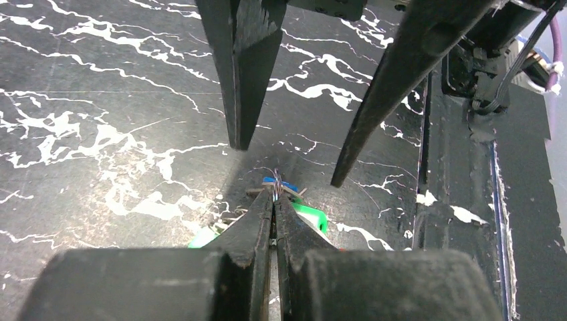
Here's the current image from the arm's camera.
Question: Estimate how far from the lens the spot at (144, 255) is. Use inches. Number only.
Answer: 1.3

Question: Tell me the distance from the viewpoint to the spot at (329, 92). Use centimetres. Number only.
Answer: 26.8

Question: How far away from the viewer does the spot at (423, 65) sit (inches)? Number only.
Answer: 3.5

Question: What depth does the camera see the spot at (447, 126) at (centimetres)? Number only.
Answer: 27.8

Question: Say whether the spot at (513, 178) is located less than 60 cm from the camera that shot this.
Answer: yes

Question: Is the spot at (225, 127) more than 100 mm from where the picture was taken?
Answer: yes

